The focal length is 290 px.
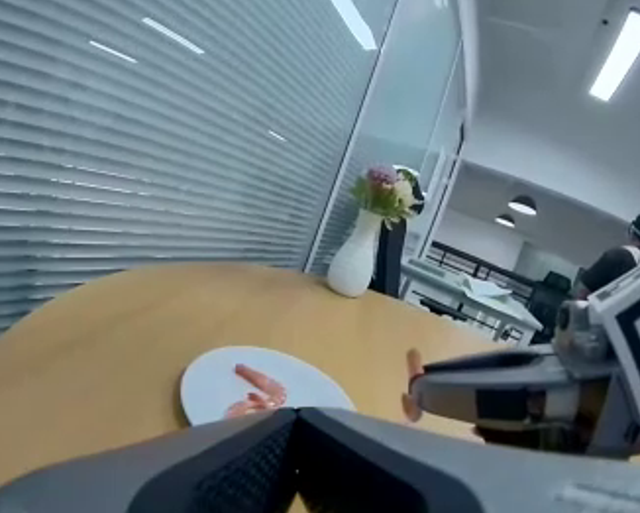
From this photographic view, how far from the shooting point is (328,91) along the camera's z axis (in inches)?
28.89

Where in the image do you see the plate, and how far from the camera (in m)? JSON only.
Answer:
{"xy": [222, 382], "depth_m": 0.228}

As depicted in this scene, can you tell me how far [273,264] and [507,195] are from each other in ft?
15.372

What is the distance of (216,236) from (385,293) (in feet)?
2.140

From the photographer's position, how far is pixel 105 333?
23.0 centimetres

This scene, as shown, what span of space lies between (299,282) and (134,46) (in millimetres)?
544

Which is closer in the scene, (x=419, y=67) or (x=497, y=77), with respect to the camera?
(x=419, y=67)

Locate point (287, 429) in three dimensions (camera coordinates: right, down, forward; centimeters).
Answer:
(-1.0, 5.9, 9.2)

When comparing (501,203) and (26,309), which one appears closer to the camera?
(26,309)

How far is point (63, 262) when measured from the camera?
13.40 inches

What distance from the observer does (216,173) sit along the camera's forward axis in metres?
0.540

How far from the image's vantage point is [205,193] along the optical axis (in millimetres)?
532

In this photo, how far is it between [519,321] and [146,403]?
5.838 feet

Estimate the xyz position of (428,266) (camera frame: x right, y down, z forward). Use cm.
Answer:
(73.0, 6.6, 195.6)

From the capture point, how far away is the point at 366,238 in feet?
2.217

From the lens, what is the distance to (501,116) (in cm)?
331.7

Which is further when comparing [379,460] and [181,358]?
[181,358]

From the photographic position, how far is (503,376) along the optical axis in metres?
0.159
